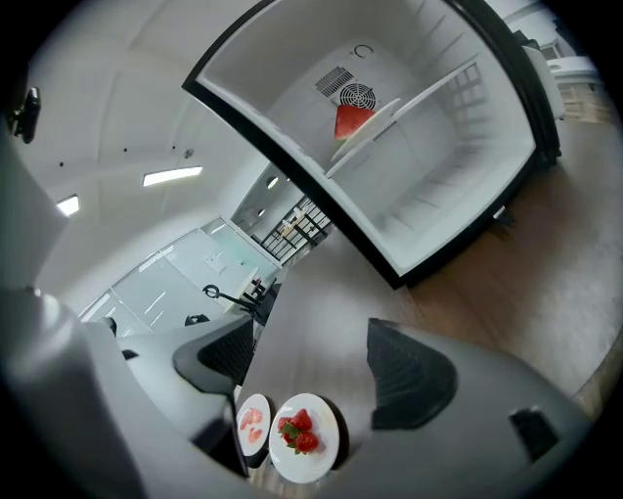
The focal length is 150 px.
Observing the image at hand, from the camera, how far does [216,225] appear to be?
3.517 meters

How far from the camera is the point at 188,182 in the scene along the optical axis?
2.716 meters

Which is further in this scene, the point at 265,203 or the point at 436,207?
the point at 265,203

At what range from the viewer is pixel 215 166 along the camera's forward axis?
2.982 metres

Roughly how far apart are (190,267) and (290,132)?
3.124 meters

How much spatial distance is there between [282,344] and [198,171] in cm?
327.8

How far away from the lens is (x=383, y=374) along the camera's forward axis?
62 millimetres

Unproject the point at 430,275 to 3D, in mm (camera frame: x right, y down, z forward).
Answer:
(203, 45, 210)

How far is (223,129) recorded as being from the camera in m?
2.404

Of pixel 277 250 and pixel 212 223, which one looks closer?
pixel 212 223

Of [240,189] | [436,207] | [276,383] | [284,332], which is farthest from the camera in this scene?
[240,189]

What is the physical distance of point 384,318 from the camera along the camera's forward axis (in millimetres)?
229

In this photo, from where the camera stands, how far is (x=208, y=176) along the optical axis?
10.171 feet

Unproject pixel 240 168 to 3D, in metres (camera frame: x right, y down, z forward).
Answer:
(-1.745, -1.969, 3.128)

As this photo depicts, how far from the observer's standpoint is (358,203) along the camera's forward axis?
1.192ft

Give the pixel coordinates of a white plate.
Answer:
(383,114)

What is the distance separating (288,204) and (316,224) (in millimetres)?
1668

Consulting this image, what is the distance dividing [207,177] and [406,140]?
434.4cm
